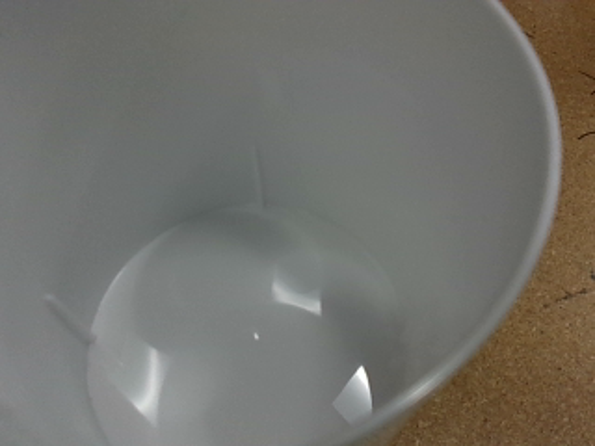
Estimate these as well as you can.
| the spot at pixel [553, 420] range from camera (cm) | 27.6 |
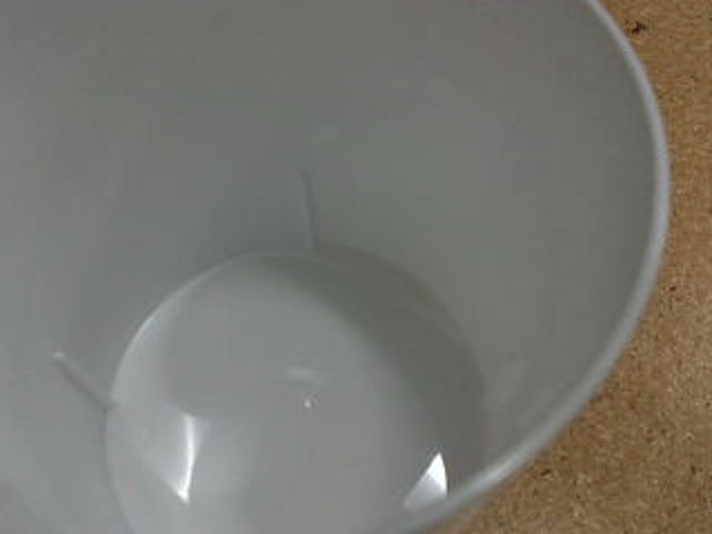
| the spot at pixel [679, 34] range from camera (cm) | 28.3 |
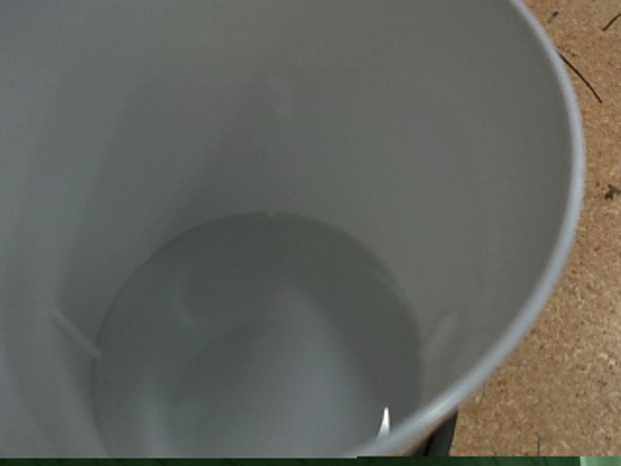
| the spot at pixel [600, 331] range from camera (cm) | 19.3 |
